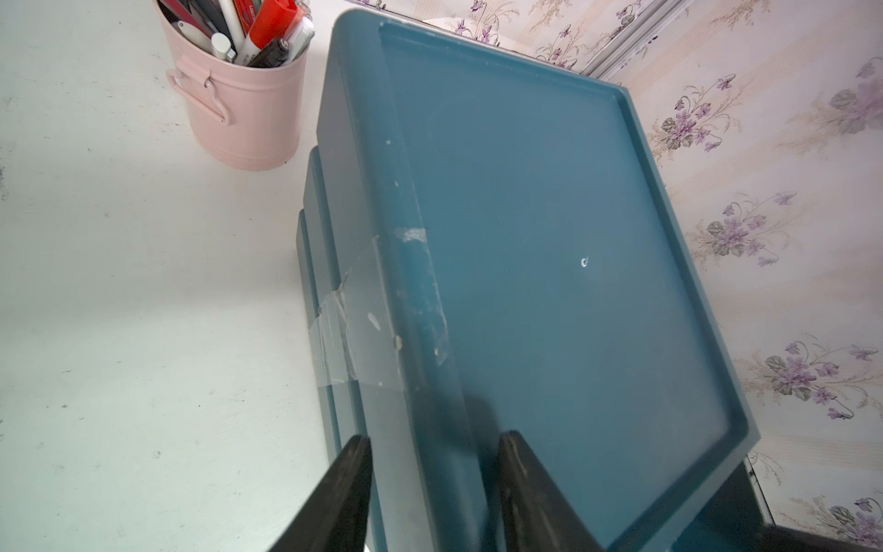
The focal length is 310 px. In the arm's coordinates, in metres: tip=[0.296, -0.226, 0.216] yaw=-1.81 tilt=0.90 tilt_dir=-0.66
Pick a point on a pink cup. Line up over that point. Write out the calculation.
Pink cup: at (243, 102)
Where the gripper would land: (436, 447)
Gap right in the picture ~ -0.092 m
Gap up in the picture ~ 0.200 m
Picture right, in the arm's axes = (cos(yaw), sin(yaw)) = (cos(-1.81), sin(-1.81)) = (-0.237, -0.972)
Picture up, in the arm's axes = (-sin(yaw), cos(yaw)) = (0.972, -0.237)
Move = gap right * picture right + gap up * picture up = -0.092 * (-0.237, -0.972) + 0.200 * (0.972, -0.237) = (0.216, 0.042) m
Goal = tip + move = (0.296, -0.226) + (0.216, 0.042) = (0.512, -0.184) m
Length of the move = sqrt(0.216**2 + 0.042**2) = 0.220 m
Lined up before the move (within 0.02 m)? 0.220 >= 0.02, so no
